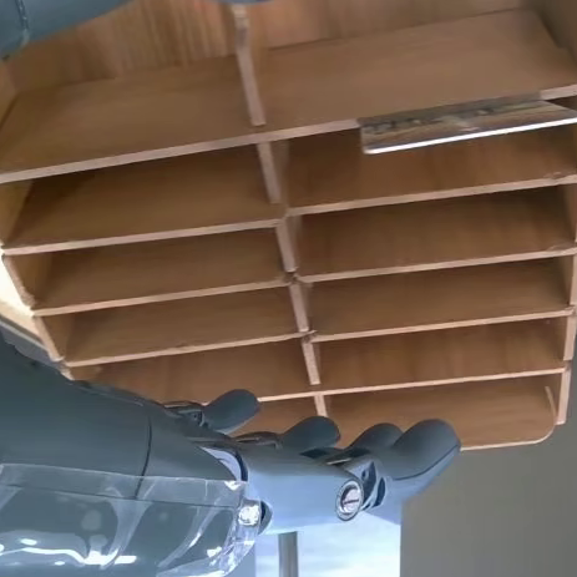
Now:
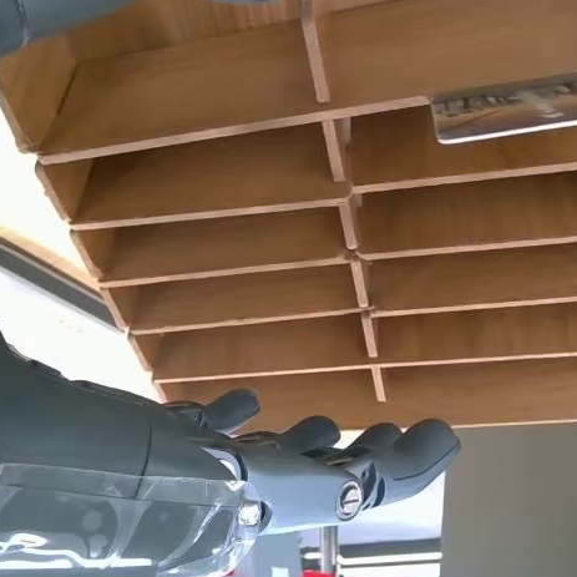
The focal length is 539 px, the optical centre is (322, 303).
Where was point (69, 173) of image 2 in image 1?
[4, 196]
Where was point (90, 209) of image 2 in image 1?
[25, 233]
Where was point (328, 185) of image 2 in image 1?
[264, 206]
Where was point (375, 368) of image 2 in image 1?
[318, 395]
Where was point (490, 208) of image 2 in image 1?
[423, 231]
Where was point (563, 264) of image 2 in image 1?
[496, 287]
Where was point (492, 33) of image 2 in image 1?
[416, 65]
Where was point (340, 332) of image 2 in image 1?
[282, 359]
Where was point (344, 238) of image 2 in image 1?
[282, 261]
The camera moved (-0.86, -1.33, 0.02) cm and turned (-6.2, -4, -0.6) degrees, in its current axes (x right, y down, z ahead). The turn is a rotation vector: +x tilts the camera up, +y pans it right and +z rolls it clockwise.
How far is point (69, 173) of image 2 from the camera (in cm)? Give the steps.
In image 1: (4, 196)
Lens distortion: small
With the camera's turn undone = (4, 196) rotated by (6.2, 4, 0.6) degrees = (46, 136)
Disparity in y = 136 - 173 = -37 px
Pixels from centre = 136 - 303 = -167 px
Depth = (focal length · move down - pixels from centre · move ahead) / disparity = (539 · (-1.33) - (-167) · 0.02) / (-37) = (-716.87 - (-3.34)) / (-37) = -713.53 / (-37) = 19.3 cm
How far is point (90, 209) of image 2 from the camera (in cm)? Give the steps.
In image 1: (25, 233)
Lens distortion: small
With the camera's turn undone = (25, 233) rotated by (6.2, 4, 0.6) degrees = (68, 173)
Disparity in y = 173 - 209 = -36 px
Pixels from centre = 173 - 303 = -130 px
Depth = (focal length · move down - pixels from centre · move ahead) / disparity = (539 · (-1.33) - (-130) · 0.02) / (-36) = (-716.87 - (-2.6)) / (-36) = -714.27 / (-36) = 19.8 cm
